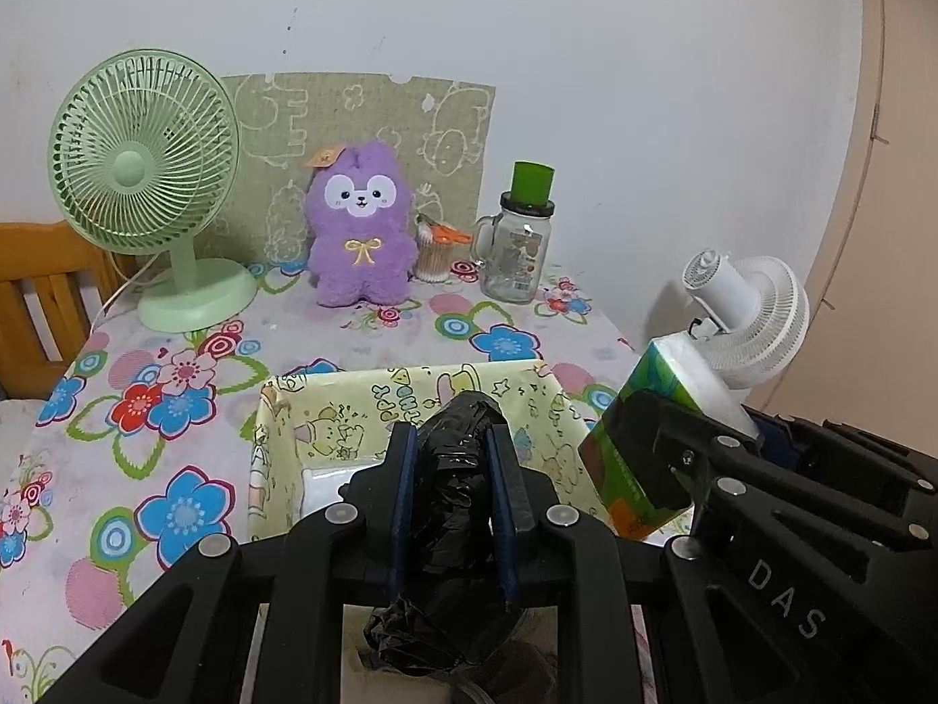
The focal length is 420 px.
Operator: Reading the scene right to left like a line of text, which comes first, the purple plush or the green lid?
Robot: the green lid
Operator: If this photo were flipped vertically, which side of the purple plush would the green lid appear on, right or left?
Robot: right
